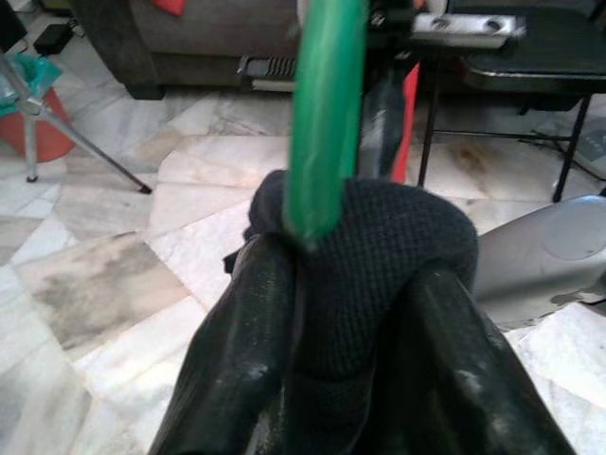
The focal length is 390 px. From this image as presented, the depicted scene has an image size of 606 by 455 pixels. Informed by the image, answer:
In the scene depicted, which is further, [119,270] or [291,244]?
[119,270]

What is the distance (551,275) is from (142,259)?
3.272ft

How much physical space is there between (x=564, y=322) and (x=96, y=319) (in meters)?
1.166

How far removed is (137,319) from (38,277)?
31.4cm

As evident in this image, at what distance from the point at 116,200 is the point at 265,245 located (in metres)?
1.249

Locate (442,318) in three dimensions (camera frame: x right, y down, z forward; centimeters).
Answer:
(2.3, 1.5, 6.3)

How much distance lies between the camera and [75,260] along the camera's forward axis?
1.045m

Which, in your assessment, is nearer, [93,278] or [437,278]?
[437,278]

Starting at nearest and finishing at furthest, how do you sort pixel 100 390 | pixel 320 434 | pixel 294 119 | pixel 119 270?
1. pixel 294 119
2. pixel 320 434
3. pixel 100 390
4. pixel 119 270

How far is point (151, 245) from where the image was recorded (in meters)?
1.080

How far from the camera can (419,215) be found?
0.072 meters

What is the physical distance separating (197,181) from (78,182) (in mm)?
378

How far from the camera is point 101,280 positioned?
1.014 meters

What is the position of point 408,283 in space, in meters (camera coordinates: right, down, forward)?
(0.019, 0.011, 0.071)

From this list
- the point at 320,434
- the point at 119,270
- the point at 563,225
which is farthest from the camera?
the point at 119,270

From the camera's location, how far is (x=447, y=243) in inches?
2.93

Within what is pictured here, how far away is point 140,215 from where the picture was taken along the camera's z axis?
3.747ft

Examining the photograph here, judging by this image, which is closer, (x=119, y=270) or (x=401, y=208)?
(x=401, y=208)

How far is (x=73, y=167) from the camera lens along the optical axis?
4.111ft

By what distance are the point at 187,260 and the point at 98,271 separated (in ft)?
0.770

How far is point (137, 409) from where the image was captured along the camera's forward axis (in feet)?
2.749

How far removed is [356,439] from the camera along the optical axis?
0.089 m

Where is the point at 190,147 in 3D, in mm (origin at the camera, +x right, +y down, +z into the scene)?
(-406, -281, 1333)
